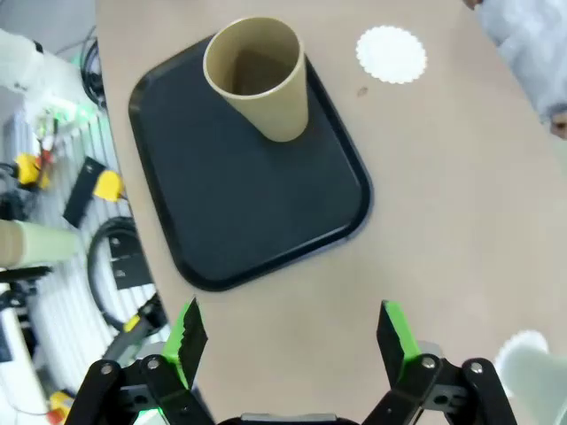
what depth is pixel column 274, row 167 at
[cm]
Pixel column 274, row 167 has a depth from the camera of 38.8 cm.
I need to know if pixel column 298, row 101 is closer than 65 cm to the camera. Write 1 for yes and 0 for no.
1
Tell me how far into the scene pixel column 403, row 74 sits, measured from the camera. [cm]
The depth of pixel column 403, row 74 is 37.4 cm.
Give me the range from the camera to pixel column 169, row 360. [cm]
The camera is separated from pixel column 169, row 360 by 9.4 cm.
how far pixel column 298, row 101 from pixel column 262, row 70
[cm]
The direct distance between pixel column 298, row 101 and pixel column 262, row 70 works out to 7.8 cm.
